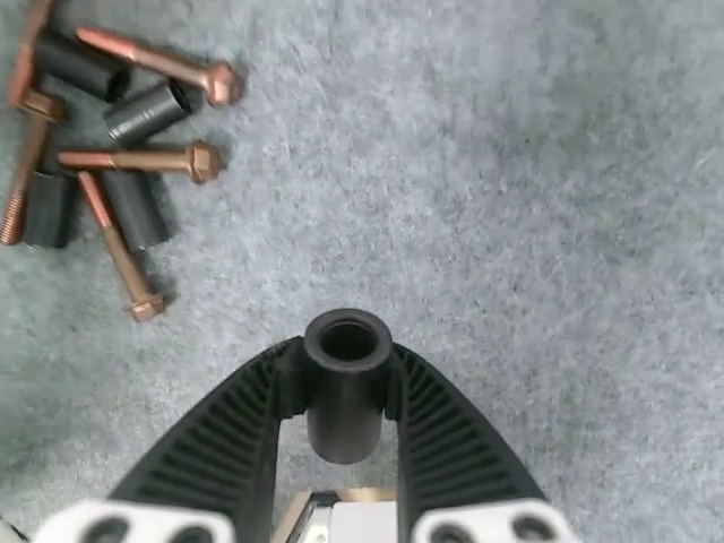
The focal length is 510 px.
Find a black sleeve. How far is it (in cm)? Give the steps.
Location: (343, 423)
Edge pixels: (311, 387), (389, 385)
Apparent span = √((389 − 311)² + (387 − 385)²) = 78 px
Actual span ≈ 1.8 cm
Distance = focal length × actual span / apparent span = 510 × 1.8 / 78 = 11.8 cm
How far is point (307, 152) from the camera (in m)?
0.241
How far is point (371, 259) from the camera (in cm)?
25.0
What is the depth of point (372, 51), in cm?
23.2
